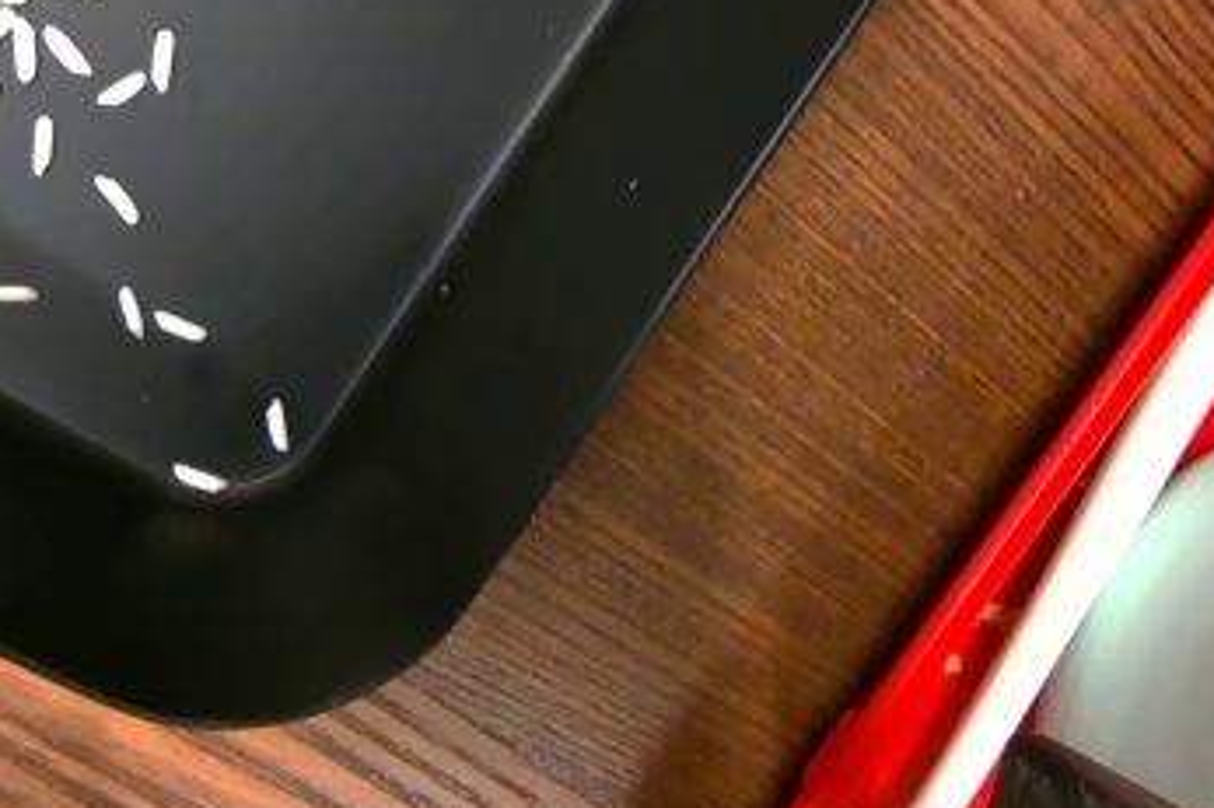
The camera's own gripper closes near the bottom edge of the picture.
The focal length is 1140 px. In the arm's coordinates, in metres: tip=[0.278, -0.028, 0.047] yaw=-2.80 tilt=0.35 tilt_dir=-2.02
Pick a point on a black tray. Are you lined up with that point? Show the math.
Black tray: pixel (222, 613)
Where the gripper would land: (397, 704)
Gap right in the picture ~ -0.015 m
Gap up in the picture ~ 0.002 m
Picture right, in the arm's axes = (cos(yaw), sin(yaw)) = (cos(-2.80), sin(-2.80)) = (-0.942, -0.335)
Picture up, in the arm's axes = (-sin(yaw), cos(yaw)) = (0.335, -0.942)
Move = gap right * picture right + gap up * picture up = -0.015 * (-0.942, -0.335) + 0.002 * (0.335, -0.942) = (0.015, 0.003) m
Target = tip + move = (0.278, -0.028) + (0.015, 0.003) = (0.293, -0.025) m
Distance to move = sqrt(0.015**2 + 0.003**2) = 0.015 m
Lined up (within 0.02 m)? 0.015 < 0.02, so yes
